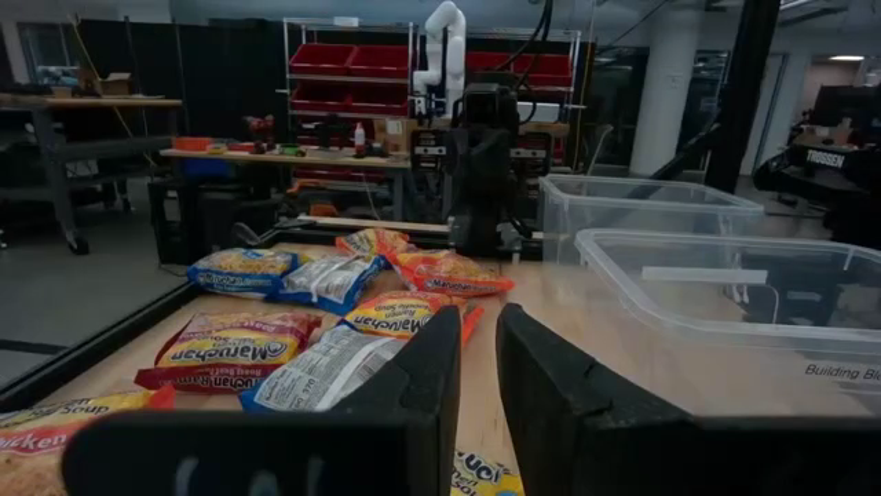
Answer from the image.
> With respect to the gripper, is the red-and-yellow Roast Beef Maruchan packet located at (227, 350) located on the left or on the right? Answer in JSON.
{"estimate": "left"}
